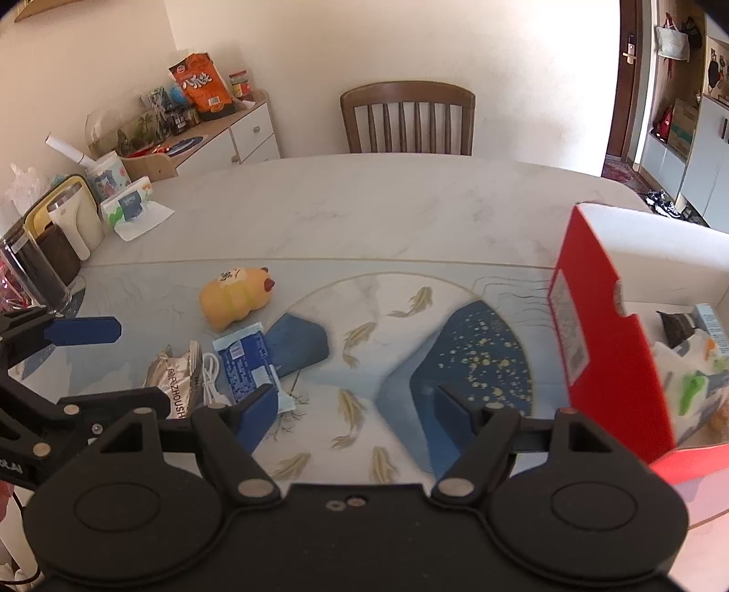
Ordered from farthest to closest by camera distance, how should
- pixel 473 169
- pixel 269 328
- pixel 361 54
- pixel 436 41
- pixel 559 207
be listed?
pixel 361 54, pixel 436 41, pixel 473 169, pixel 559 207, pixel 269 328

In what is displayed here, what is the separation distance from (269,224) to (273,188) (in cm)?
11.6

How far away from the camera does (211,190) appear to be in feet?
1.903

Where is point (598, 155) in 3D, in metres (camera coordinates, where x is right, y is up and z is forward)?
(0.933, 0.605, 0.965)

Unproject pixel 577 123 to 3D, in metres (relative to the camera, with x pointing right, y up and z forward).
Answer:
(0.805, 0.690, 0.906)

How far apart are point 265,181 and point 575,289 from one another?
517 mm

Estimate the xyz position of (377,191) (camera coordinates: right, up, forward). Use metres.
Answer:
(0.029, 0.179, 0.481)

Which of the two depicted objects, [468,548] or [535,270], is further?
[535,270]

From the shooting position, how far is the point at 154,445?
2.61 inches

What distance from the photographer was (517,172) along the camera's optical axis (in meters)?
0.489

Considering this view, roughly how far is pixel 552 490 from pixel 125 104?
120.5 centimetres

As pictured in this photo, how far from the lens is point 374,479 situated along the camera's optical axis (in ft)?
0.720

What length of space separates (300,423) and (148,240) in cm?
44.9

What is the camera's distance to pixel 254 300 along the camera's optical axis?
32.4 centimetres

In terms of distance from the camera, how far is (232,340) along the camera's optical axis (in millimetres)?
306

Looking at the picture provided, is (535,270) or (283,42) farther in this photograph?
(283,42)

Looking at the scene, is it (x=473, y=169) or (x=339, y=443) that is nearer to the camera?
(x=339, y=443)

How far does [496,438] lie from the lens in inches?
2.97

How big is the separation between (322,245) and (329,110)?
953 mm

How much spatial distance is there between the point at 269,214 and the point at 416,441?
38.4 centimetres

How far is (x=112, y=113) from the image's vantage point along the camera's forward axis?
672 mm

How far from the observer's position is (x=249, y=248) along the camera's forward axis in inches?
16.80

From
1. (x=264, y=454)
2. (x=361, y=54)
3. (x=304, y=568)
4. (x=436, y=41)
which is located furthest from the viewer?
(x=361, y=54)
